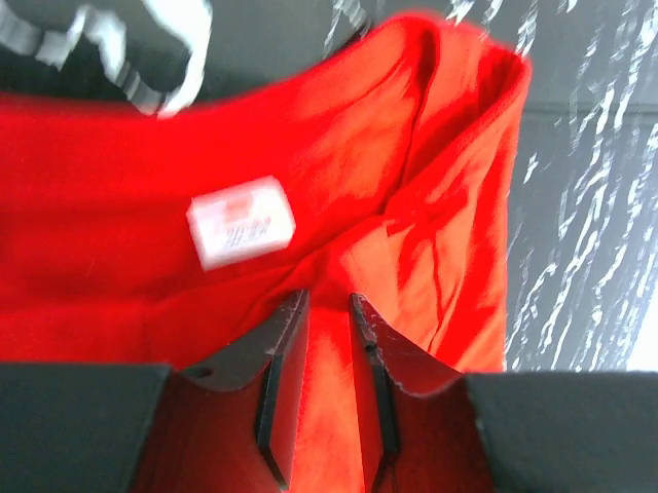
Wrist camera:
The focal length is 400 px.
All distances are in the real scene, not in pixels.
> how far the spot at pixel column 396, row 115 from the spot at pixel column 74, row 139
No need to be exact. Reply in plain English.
It comes to 11 centimeters.
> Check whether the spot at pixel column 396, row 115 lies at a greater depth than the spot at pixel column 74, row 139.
Yes
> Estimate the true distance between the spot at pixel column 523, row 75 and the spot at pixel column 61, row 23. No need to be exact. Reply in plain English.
It comes to 18 centimeters.
